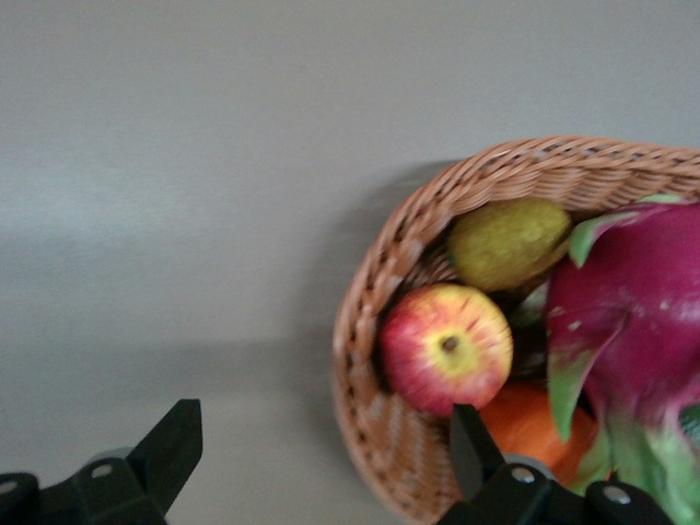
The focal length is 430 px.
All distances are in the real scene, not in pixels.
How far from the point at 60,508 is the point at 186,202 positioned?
0.200 meters

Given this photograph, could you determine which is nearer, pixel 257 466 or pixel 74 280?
pixel 74 280

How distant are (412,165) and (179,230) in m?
0.156

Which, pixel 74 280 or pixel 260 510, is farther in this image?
pixel 260 510

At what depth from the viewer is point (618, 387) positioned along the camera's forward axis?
0.205 meters

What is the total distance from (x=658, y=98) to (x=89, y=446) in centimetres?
44.9

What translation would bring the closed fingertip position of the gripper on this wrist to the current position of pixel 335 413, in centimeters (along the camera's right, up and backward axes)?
(-0.2, -3.8, -12.6)

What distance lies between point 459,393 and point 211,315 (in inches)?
6.42

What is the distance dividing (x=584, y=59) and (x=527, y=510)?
291 mm

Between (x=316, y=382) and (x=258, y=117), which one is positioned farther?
(x=316, y=382)

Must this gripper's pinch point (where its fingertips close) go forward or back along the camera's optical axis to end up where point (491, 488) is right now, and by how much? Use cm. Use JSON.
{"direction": "back", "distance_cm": 6.4}

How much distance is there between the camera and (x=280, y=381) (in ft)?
0.936

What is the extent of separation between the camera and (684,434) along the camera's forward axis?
0.629 ft

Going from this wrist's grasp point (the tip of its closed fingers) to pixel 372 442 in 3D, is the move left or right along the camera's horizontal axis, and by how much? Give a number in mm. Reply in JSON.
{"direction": "right", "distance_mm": 21}

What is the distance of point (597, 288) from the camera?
0.697ft

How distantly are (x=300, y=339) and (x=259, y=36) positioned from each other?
0.638 feet

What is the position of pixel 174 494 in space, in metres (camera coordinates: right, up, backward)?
(-0.055, -0.070, -0.128)

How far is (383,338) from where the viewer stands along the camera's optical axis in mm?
226

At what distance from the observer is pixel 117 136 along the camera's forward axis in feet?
0.858

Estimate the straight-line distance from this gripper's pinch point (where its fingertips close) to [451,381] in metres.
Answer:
0.079

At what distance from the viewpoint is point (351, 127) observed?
0.272 meters

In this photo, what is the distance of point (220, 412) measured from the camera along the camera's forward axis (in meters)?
0.284

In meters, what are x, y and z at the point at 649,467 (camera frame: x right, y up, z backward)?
(0.133, -0.090, -0.189)

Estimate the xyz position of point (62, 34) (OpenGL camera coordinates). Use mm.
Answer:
(-175, 140, -253)

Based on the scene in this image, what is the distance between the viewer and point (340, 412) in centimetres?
22.4
